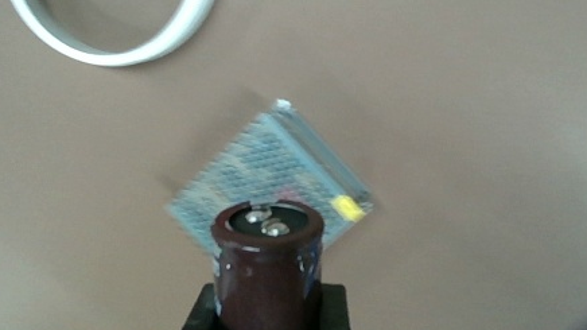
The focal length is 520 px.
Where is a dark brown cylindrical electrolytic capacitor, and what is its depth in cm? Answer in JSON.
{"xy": [268, 244], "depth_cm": 13.1}
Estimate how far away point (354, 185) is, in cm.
39.1
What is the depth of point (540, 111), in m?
0.371
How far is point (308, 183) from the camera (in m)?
0.370
